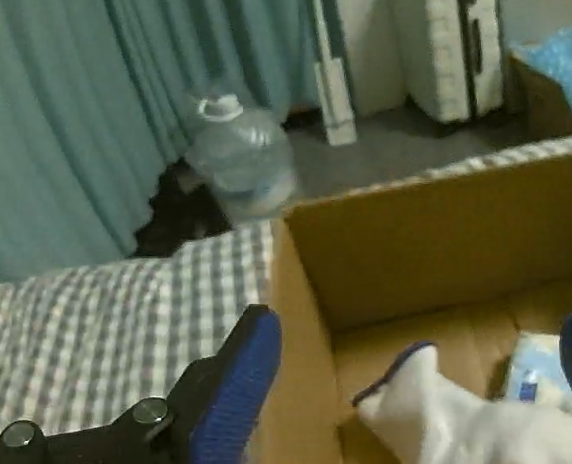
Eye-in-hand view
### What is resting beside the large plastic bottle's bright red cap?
The cap of the large plastic bottle is white, not red.

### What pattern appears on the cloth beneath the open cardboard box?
A checked pattern

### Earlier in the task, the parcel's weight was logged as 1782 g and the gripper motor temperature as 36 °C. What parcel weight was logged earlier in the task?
1782 g

### Camera distance of pixel [299, 20] in meters? Tell me briefly.
Estimated at 1.85 metres.

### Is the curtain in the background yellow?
No, it is blue-green.

### Tell me the distance from the viewpoint to the pale blue tissue pack at pixel [536, 374]. Answer in meters. Answer in a sentence.
The camera is 0.21 metres from the pale blue tissue pack at pixel [536, 374].

### the depth at the blue cuff at pixel [402, 368] in meters? Tell me briefly.
Roughly 0.22 metres.

